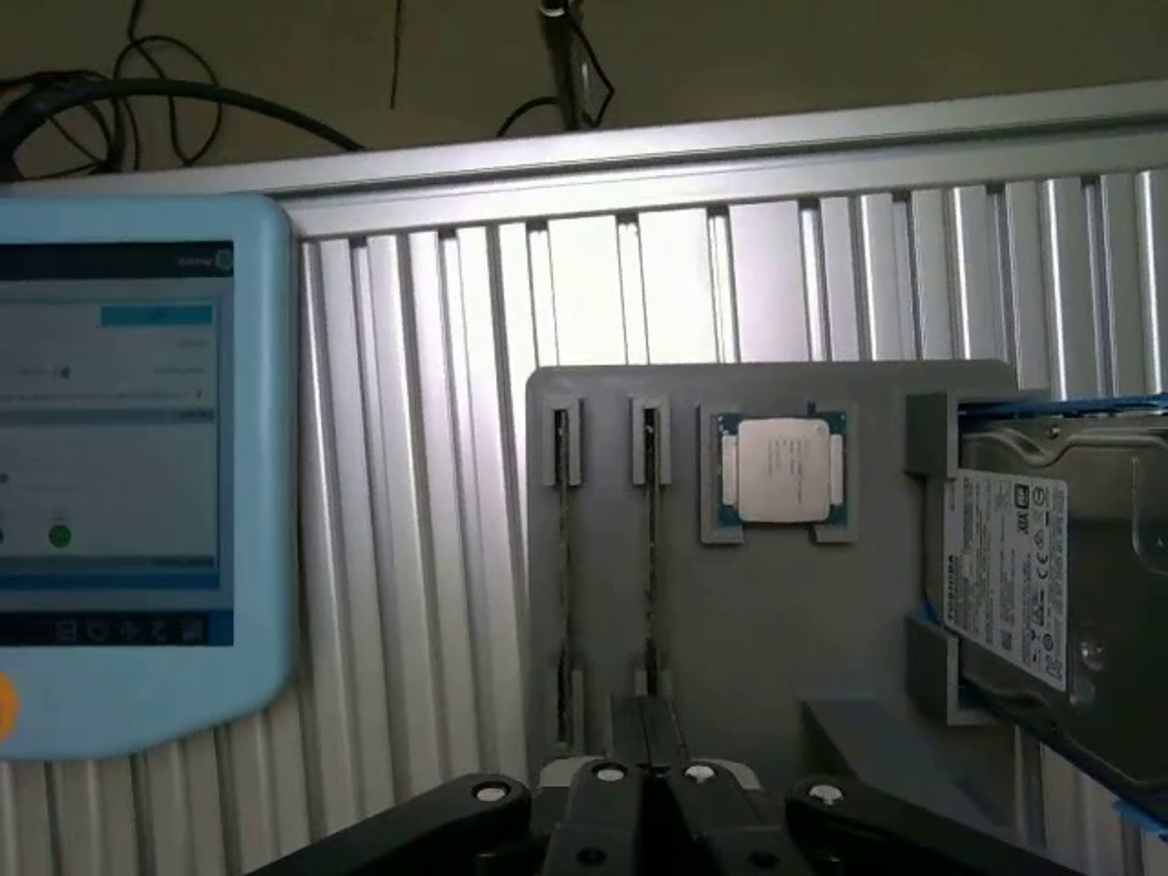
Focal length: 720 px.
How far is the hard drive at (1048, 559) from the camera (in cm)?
22.3
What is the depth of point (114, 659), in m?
0.29
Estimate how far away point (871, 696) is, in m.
0.31
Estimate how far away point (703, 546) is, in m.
0.31
